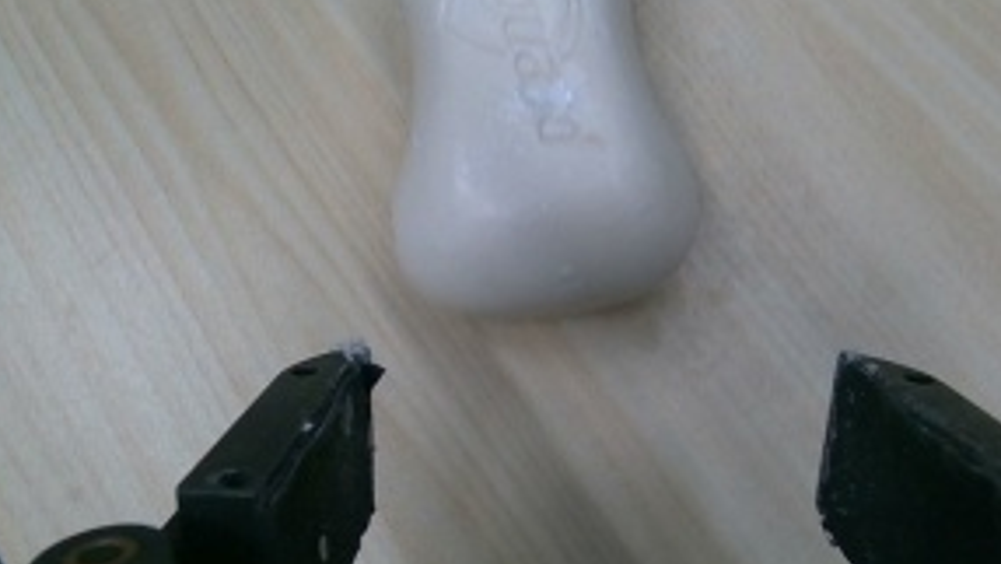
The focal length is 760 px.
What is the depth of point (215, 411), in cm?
14.3
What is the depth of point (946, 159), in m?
0.151
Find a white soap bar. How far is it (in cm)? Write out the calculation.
Position in the image: (547, 194)
Endpoints: (416, 122), (657, 107)
Size in the image = √((657 - 416)² + (122 - 107)²) = 241 px
Physical size ≈ 4.0 cm
Depth = focal length × physical size / size in the image = 760 × 4.0 / 241 = 12.6 cm
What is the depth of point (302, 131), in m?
0.153
